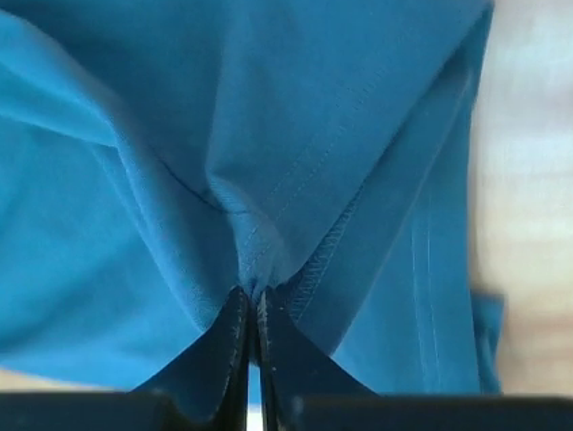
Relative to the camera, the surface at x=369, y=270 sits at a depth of 18 cm.
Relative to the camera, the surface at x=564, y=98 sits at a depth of 18 cm.
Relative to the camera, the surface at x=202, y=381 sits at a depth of 8 cm.
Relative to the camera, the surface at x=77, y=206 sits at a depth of 26 cm.
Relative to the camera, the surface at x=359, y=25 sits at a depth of 18 cm.
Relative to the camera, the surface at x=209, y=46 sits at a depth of 20 cm.
